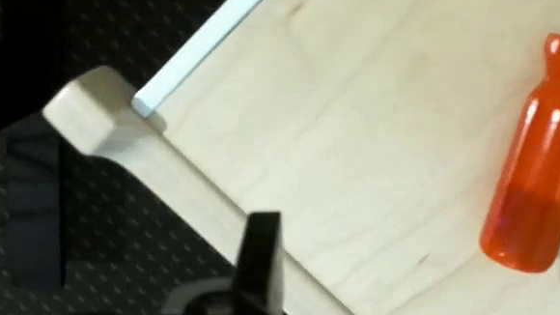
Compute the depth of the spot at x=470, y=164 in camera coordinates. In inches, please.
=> In this image, the depth of the spot at x=470, y=164 is roughly 10.8 inches.
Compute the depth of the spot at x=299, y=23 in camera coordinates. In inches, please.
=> In this image, the depth of the spot at x=299, y=23 is roughly 10.4 inches.
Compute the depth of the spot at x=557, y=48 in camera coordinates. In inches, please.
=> In this image, the depth of the spot at x=557, y=48 is roughly 9.4 inches.
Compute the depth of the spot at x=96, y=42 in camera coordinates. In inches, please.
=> In this image, the depth of the spot at x=96, y=42 is roughly 39.3 inches.
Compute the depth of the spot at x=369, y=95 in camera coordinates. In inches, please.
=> In this image, the depth of the spot at x=369, y=95 is roughly 10.6 inches.
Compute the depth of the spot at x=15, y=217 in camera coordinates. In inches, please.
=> In this image, the depth of the spot at x=15, y=217 is roughly 40.4 inches.
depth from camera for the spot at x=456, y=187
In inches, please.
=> The spot at x=456, y=187 has a depth from the camera of 10.9 inches.
